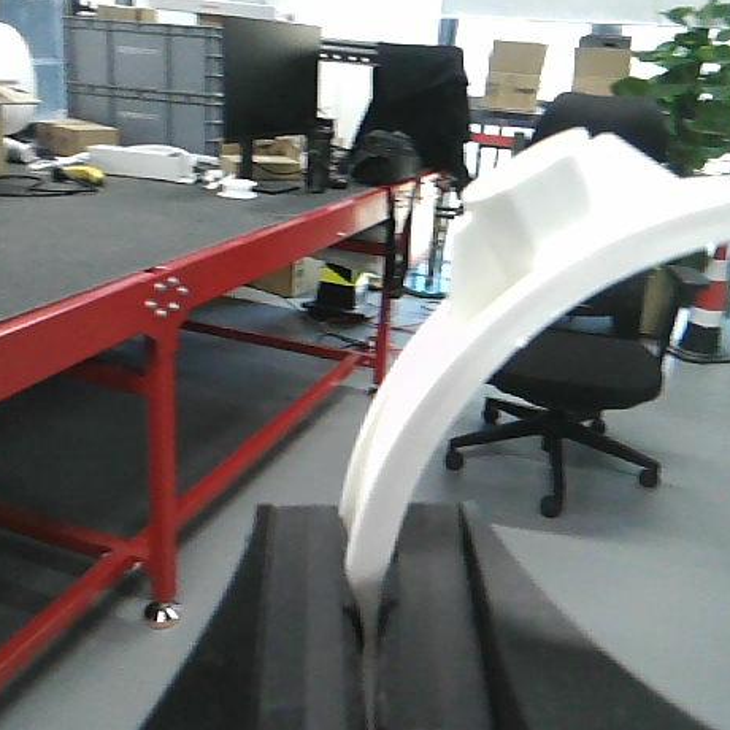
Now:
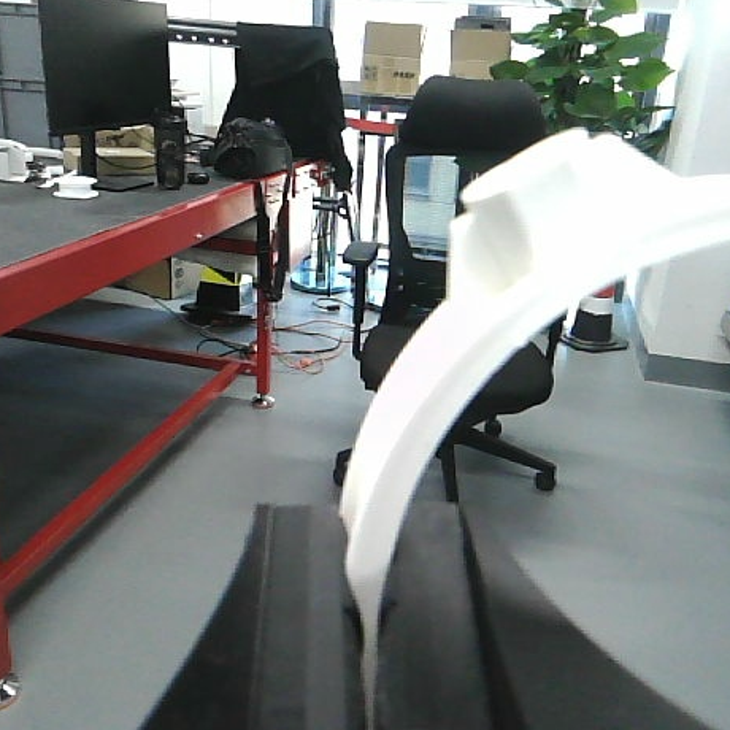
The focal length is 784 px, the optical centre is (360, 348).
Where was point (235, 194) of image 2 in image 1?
[370, 199]
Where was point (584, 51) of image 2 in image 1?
[707, 69]
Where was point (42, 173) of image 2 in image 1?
[205, 176]
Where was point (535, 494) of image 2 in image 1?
[638, 489]
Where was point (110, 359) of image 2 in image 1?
[241, 346]
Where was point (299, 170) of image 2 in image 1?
[424, 179]
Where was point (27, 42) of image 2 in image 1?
[193, 59]
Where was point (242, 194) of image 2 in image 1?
[376, 199]
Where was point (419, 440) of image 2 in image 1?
moved
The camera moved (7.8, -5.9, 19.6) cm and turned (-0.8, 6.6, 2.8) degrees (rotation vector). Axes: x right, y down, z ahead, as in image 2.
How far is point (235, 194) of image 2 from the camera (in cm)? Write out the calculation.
Match in image 1: (370, 199)
Lens distortion: small
Without the rotation = (370, 199) rotated by (0.8, -6.6, -2.8) degrees = (272, 189)
Shift in x = 272 - 235 = 37 px
Pixels from centre = 272 - 360 = -88 px
Depth = (focal length * move right - pixels from centre * move ahead) / shift = (784 * 7.8 - (-88) * 19.6) / 37 = (6115.2 - (-1724.8)) / 37 = 7840 / 37 = 211.9 cm
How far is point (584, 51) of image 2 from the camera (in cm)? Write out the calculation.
Match in image 1: (707, 69)
Lens distortion: small
Without the rotation = (707, 69) rotated by (0.8, -6.6, -2.8) degrees = (592, 55)
Shift in x = 592 - 584 = 8 px, too small to triangulate
Estimated depth ≈ 314.8 cm
